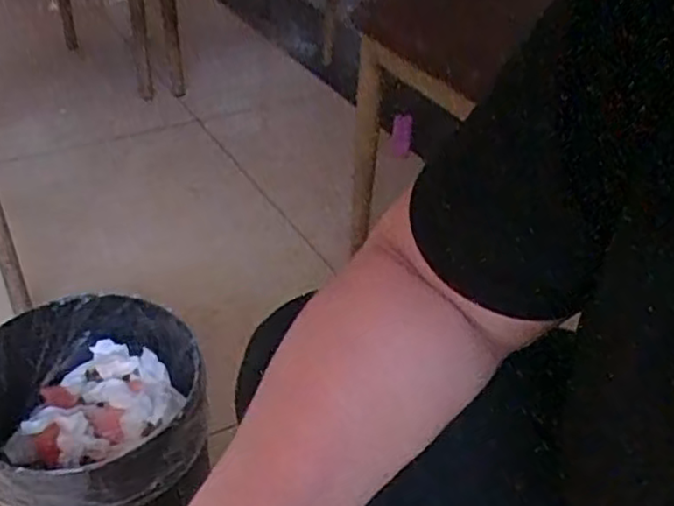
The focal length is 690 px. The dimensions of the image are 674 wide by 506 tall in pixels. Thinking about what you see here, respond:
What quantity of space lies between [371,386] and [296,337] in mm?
48

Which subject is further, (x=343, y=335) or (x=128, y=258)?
(x=128, y=258)

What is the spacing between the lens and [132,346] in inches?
28.76

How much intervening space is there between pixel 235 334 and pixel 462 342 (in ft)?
2.50

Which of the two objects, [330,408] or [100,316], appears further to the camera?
[100,316]

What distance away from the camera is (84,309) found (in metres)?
0.71

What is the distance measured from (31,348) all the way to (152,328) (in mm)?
125

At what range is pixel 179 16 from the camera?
1.45 m

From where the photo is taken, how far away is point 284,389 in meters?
0.32

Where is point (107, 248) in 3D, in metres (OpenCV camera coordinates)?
(-0.430, -0.009, 1.276)

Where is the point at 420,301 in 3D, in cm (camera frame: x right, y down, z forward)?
(4.1, 2.4, 33.7)

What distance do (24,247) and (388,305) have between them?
99.3 cm

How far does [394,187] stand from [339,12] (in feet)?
2.56

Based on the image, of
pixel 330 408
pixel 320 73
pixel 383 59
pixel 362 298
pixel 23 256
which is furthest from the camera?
pixel 320 73

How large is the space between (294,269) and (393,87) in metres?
0.47

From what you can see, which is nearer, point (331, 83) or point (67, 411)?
point (67, 411)

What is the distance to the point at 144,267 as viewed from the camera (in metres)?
1.30

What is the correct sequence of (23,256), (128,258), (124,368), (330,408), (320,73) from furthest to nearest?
(320,73)
(128,258)
(23,256)
(124,368)
(330,408)

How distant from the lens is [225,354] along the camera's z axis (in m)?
1.05

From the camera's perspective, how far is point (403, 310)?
13.08 inches

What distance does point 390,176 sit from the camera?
1.10 m

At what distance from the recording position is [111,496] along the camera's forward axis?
574 millimetres

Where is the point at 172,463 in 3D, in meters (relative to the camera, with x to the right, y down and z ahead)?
(-0.146, 0.187, 0.597)
